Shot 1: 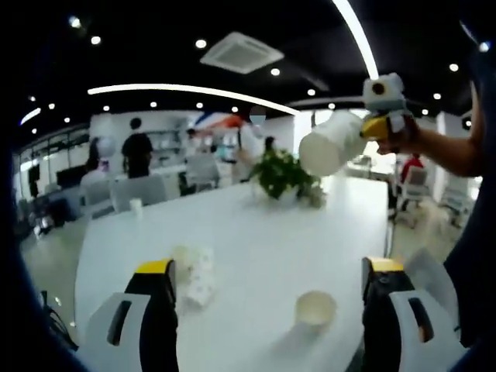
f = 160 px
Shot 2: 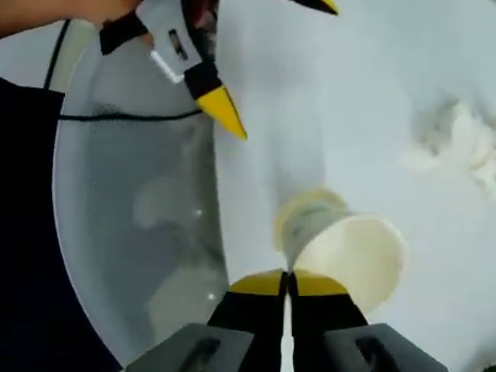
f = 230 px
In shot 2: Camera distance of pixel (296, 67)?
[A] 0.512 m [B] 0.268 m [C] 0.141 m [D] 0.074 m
B

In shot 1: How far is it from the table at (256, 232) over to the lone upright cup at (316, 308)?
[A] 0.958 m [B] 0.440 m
B

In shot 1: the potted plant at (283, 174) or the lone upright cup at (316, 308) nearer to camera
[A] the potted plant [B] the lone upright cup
B

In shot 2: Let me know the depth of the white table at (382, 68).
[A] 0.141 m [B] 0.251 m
B

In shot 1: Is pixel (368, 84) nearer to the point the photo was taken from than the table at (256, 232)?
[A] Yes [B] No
A

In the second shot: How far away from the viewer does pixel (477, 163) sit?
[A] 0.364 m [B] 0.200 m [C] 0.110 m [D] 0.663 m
B

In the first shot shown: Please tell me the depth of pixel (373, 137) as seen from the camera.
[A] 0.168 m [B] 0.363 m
A

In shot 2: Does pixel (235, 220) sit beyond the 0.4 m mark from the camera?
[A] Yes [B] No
B

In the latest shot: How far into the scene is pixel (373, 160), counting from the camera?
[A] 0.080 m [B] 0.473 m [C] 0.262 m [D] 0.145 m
C

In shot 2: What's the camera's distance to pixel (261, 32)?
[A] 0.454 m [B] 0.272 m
B

